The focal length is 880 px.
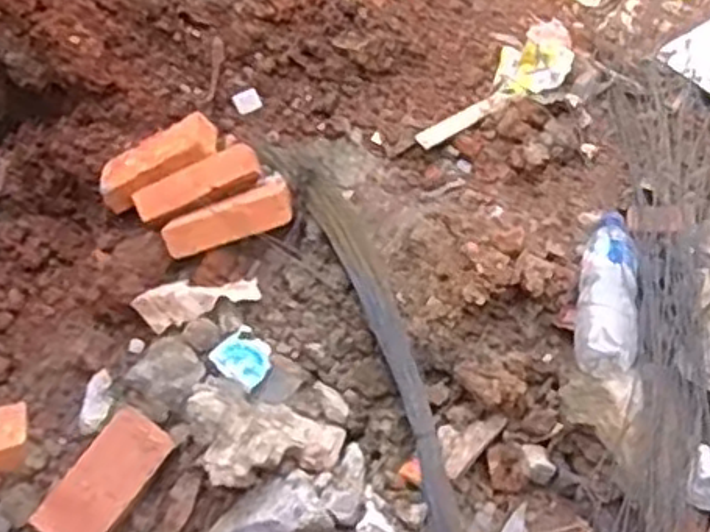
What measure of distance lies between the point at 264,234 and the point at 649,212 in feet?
1.649

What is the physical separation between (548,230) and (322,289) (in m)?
0.299

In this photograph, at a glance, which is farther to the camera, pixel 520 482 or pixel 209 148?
pixel 209 148

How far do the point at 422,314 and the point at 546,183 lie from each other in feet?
0.859

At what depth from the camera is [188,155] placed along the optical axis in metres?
1.210

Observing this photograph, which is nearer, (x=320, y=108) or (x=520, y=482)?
(x=520, y=482)

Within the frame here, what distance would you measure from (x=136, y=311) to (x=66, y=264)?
0.810 feet

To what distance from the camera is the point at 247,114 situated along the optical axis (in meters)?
1.314

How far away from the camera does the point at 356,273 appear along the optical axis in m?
1.110

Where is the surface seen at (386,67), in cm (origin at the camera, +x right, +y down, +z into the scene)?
(4.7, -28.8, 126.7)

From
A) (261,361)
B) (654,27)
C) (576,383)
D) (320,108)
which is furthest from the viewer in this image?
(654,27)

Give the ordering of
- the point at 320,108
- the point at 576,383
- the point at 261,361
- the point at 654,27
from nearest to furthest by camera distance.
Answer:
the point at 576,383, the point at 261,361, the point at 320,108, the point at 654,27

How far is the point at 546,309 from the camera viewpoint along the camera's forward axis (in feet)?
3.430

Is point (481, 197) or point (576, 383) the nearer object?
point (576, 383)

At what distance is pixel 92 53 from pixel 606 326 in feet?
2.662

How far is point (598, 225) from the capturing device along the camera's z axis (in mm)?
1094

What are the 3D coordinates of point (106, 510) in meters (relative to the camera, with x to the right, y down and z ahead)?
(-0.274, 0.276, 1.065)

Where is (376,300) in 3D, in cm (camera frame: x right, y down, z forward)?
(2.9, 4.1, 108.6)

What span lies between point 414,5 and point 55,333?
684 millimetres

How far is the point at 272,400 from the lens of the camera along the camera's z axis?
109.2 centimetres

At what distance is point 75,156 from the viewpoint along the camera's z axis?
132.3cm

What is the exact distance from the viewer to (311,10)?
4.215 ft

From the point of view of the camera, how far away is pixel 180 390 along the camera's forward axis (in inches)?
44.52
